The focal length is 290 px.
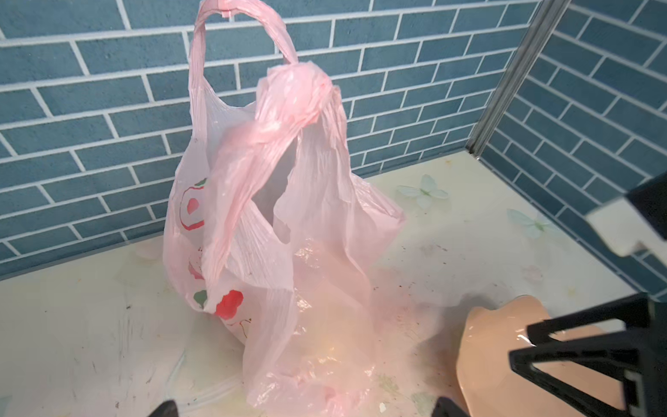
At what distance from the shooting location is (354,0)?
47.2 cm

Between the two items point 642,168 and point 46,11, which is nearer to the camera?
point 46,11

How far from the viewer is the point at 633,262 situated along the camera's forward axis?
2.071 feet

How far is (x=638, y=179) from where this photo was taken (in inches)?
24.01

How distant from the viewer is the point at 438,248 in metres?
0.590

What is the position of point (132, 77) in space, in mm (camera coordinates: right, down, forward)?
(-268, -160, 378)

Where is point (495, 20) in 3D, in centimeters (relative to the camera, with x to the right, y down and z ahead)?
(31.1, -33.7, 64.9)

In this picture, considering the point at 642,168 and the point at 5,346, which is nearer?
the point at 5,346

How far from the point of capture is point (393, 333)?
0.453 metres

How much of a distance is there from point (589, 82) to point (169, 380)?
35.38 inches

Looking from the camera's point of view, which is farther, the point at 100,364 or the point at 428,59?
the point at 428,59

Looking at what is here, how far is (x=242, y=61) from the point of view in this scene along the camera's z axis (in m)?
0.439

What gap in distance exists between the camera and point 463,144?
87.6 centimetres

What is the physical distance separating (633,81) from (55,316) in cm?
104.0

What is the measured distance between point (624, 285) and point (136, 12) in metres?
0.888

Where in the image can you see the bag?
(304, 387)

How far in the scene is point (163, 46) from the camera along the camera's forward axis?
14.82 inches

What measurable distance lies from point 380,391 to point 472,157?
0.634 meters
